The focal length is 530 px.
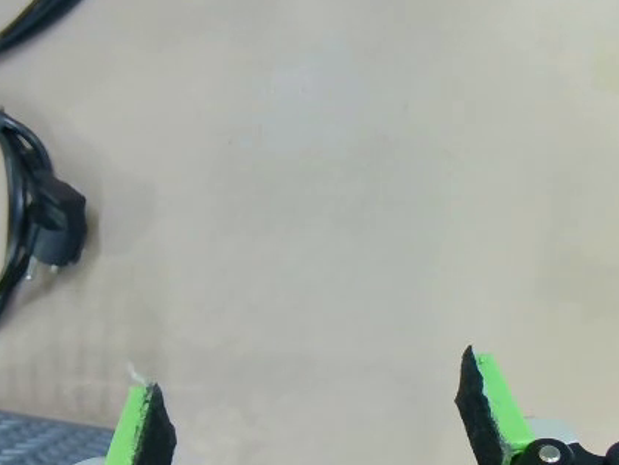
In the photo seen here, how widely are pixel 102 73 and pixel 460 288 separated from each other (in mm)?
242

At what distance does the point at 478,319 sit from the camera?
0.280 m

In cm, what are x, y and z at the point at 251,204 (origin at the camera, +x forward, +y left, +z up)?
(28.8, 3.2, 1.5)

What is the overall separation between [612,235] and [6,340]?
371 mm

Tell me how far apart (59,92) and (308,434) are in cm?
25.0

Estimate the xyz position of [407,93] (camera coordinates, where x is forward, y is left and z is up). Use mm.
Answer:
(289, -54, 78)

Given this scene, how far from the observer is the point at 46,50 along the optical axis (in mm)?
299

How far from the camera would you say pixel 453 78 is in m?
0.288

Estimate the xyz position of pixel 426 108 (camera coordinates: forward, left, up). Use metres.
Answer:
(0.288, -0.065, 0.069)

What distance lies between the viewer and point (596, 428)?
0.272m

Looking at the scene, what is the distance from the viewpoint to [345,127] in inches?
11.37

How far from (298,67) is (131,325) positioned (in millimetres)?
172

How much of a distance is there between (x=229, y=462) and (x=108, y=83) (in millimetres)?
231

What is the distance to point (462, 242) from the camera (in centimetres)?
28.2

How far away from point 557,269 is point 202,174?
20.6 centimetres

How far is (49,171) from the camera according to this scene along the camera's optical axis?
0.284 metres

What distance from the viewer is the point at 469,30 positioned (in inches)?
11.41

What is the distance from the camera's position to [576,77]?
0.286 meters
